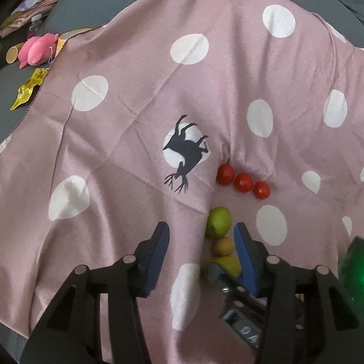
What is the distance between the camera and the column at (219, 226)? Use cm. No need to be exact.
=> The depth is 19 cm.
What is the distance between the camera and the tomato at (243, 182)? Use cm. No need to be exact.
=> The depth is 25 cm.
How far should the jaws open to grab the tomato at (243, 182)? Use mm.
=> Looks like 31 mm.
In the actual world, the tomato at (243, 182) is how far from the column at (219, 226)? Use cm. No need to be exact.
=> 9 cm or so.
